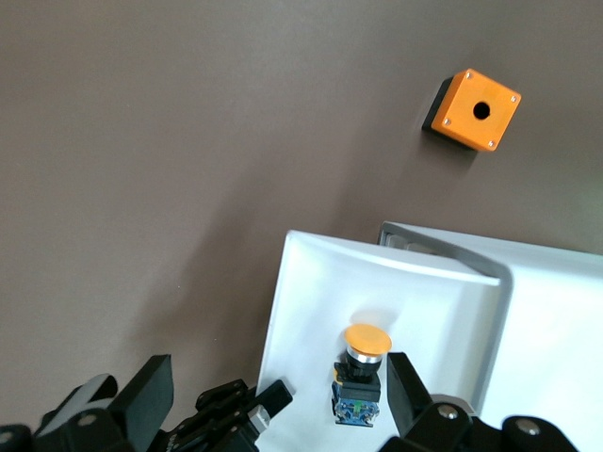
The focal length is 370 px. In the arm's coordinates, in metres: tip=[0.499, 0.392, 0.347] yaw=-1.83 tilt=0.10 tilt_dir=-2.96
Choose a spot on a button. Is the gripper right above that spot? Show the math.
Button: at (360, 372)
Where the gripper would land: (281, 272)
Offset right in the picture ≈ 0.059 m
Offset up in the picture ≈ -0.077 m
Picture right, in the arm's axes = (cos(yaw), sin(yaw)) = (cos(-1.83), sin(-1.83)) = (-0.256, -0.967)
Picture up, in the arm's axes = (-sin(yaw), cos(yaw)) = (0.967, -0.256)
Move = offset right · picture right + offset up · picture up = 0.059 · (-0.256, -0.967) + (-0.077) · (0.967, -0.256) = (-0.090, -0.037) m
Goal = tip + move = (0.499, 0.392) + (-0.090, -0.037) = (0.409, 0.355) m
Distance to move = √((-0.090)² + (-0.037)²) = 0.097 m
Lined up (within 0.02 m)? 0.097 ≥ 0.02, so no
